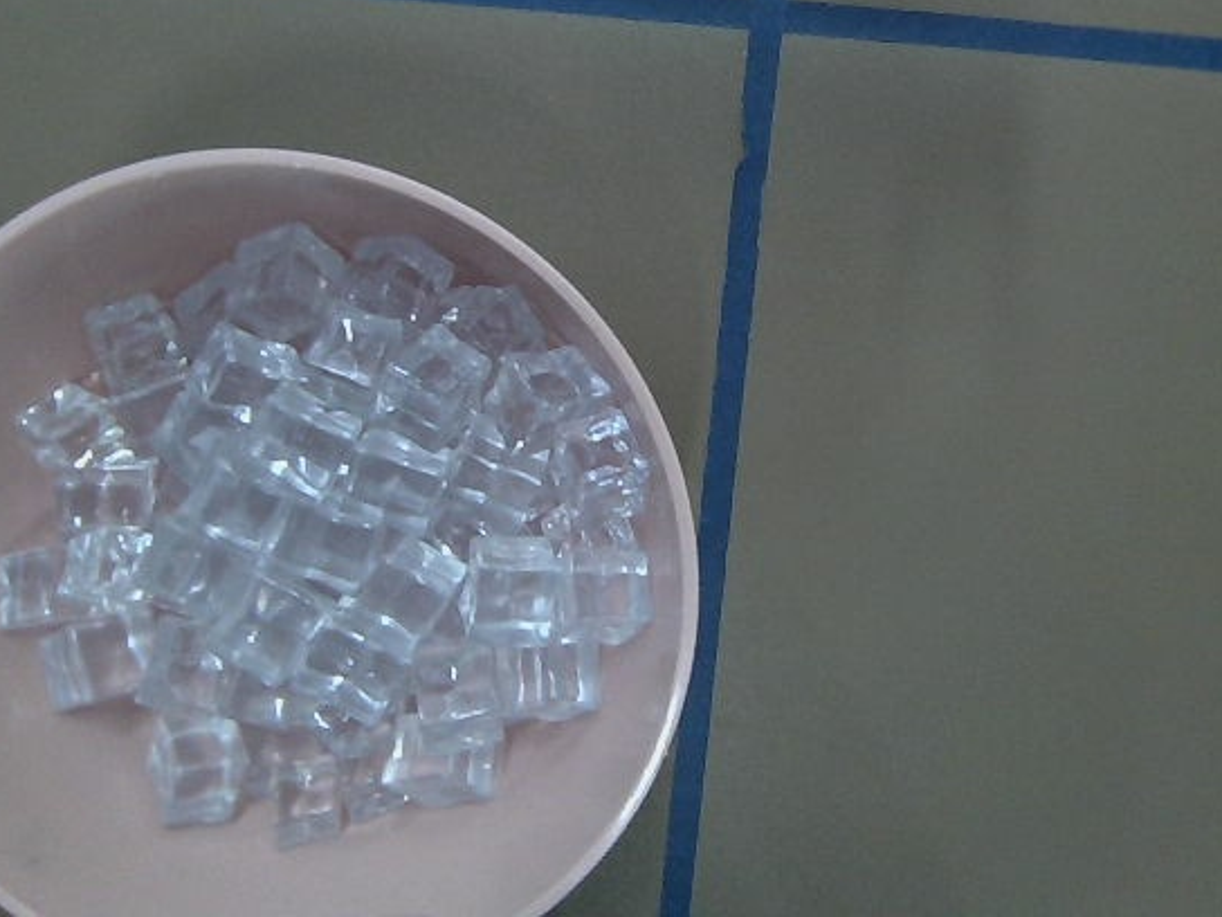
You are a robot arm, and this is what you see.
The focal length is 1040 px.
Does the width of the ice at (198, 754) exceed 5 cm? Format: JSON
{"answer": false}

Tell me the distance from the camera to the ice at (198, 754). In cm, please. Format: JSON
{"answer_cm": 28.9}

